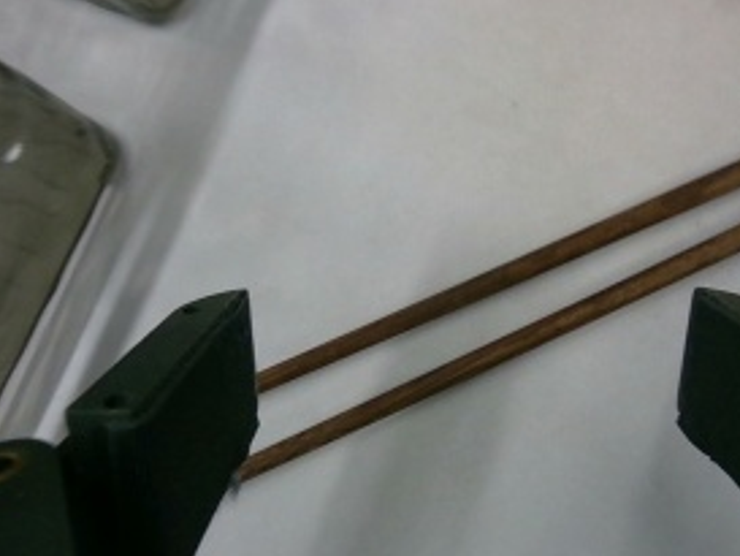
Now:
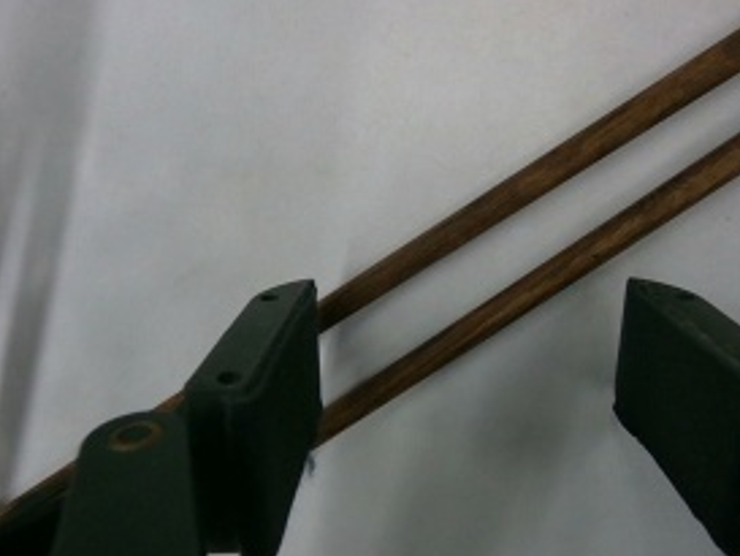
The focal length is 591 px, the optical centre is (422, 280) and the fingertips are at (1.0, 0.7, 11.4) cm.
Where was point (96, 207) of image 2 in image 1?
[196, 237]
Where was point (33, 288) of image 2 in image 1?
[134, 289]
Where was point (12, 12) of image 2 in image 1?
[168, 92]
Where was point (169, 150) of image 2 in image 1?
[260, 206]
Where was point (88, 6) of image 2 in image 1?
[224, 98]
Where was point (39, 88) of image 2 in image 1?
[175, 147]
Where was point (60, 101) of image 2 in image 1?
[189, 159]
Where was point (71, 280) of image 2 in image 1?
[165, 287]
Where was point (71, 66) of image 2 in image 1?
[202, 136]
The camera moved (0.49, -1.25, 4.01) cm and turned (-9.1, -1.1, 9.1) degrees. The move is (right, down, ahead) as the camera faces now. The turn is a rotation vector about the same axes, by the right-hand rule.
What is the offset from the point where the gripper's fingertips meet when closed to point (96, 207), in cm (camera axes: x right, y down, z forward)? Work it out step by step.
Same point in image 1: (196, 237)
Lens distortion: small
With the camera's turn undone = (196, 237) rotated by (9.1, 1.1, -9.1) degrees = (193, 178)
Disparity in x = 193 - 96 = 97 px
Pixels from centre = 193 - 422 = -229 px
Depth = (focal length × move right - pixels from centre × move ahead) / disparity = (591 × 0.49 - (-229) × 4.01) / 97 = (289.59 - (-918.29)) / 97 = 1207.88 / 97 = 12.5 cm
Right of the camera = (x - centre x) × depth / focal length = (96 - 422) × 12.5 / 591 = -6.9 cm
Down from the camera = (y - centre y) × depth / focal length = (207 - 280) × 12.5 / 591 = -1.5 cm
From the fingertips = (right, down, depth) - fingertips = (-6.9, -1.5, 12.5) - (1.0, 0.7, 11.4) = (-7.9, -2.2, 1.1) cm
If I closed now, would that point be between the fingertips? no
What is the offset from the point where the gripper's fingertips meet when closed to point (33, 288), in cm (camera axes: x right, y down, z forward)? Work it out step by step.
Same point in image 1: (134, 289)
Lens distortion: small
With the camera's turn undone = (134, 289) rotated by (9.1, 1.1, -9.1) degrees = (144, 240)
Disparity in x = 144 - 33 = 111 px
Pixels from centre = 144 - 422 = -278 px
Depth = (focal length × move right - pixels from centre × move ahead) / disparity = (591 × 0.49 - (-278) × 4.01) / 111 = (289.59 - (-1114.78)) / 111 = 1404.37 / 111 = 12.7 cm
Right of the camera = (x - centre x) × depth / focal length = (33 - 422) × 12.7 / 591 = -8.4 cm
Down from the camera = (y - centre y) × depth / focal length = (288 - 280) × 12.7 / 591 = 0.2 cm
From the fingertips = (right, down, depth) - fingertips = (-8.4, 0.2, 12.7) - (1.0, 0.7, 11.4) = (-9.4, -0.5, 1.3) cm
If I closed now, would that point be between the fingertips? no
